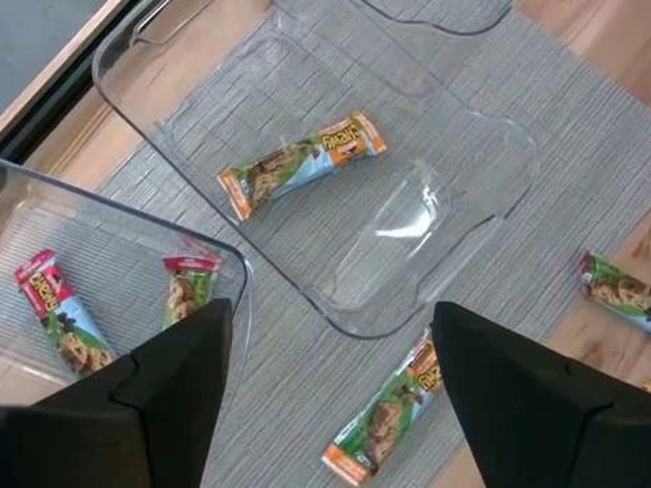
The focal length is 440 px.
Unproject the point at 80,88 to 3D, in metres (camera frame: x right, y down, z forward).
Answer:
(-0.212, -0.134, 0.366)

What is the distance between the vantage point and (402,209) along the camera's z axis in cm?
37.3

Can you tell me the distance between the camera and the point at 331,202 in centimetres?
36.9

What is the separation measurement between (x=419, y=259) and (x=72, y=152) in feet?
1.006

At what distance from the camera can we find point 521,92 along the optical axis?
39.6 centimetres

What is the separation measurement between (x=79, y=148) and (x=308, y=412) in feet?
0.955

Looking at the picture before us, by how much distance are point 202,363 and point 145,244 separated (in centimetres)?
30.2

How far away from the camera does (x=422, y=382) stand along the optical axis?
1.114 feet

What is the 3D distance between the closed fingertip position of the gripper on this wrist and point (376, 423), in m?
0.256

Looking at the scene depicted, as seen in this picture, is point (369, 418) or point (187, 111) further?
point (187, 111)

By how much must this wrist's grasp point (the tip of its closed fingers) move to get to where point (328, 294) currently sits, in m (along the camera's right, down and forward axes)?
(-0.002, 0.021, 0.248)

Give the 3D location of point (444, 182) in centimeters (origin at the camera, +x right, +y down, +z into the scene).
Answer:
(10.0, -5.2, 37.9)

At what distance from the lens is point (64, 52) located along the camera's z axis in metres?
0.366

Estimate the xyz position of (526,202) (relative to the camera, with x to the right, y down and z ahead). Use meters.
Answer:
(0.170, -0.035, 0.381)

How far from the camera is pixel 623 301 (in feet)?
1.175

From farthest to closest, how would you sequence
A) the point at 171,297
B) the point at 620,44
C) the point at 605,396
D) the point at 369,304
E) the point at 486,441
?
the point at 620,44 → the point at 369,304 → the point at 171,297 → the point at 486,441 → the point at 605,396

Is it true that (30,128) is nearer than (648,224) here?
Yes

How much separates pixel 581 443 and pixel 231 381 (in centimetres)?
31.1

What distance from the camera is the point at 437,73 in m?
0.393

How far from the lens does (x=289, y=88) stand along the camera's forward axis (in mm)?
382

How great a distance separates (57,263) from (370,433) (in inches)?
11.17

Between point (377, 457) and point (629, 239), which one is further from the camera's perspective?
point (629, 239)

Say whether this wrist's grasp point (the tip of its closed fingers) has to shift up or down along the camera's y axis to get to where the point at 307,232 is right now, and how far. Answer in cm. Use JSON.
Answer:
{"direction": "up", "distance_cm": 3.0}

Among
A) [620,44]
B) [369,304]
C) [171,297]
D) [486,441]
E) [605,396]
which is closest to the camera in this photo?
[605,396]

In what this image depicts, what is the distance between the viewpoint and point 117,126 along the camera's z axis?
0.367 meters

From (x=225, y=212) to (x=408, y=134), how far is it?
0.170 meters

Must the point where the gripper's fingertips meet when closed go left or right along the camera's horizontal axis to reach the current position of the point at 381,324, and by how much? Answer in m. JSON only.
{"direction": "right", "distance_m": 0.041}
